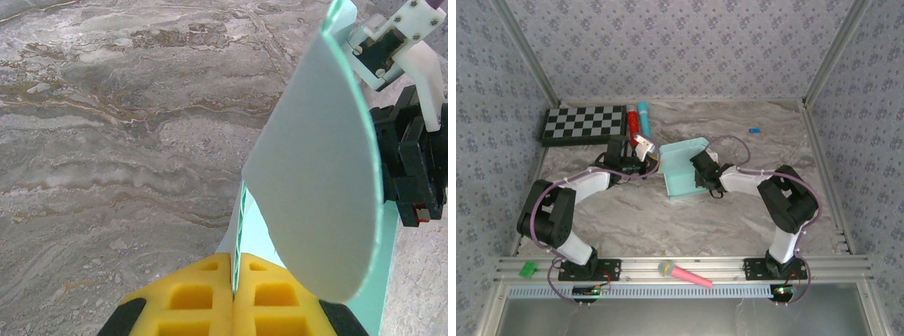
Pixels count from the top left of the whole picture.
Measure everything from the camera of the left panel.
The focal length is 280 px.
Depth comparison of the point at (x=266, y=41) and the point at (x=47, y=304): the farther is the point at (x=266, y=41).
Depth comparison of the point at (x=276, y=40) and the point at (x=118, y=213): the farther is the point at (x=276, y=40).
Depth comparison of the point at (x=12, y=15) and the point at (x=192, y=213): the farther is the point at (x=12, y=15).
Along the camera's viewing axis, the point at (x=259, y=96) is 29.4 centimeters out.
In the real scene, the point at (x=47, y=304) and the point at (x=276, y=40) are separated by 35.9 centimeters, point to point.
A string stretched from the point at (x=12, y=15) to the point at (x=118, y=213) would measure 21.1 centimeters.
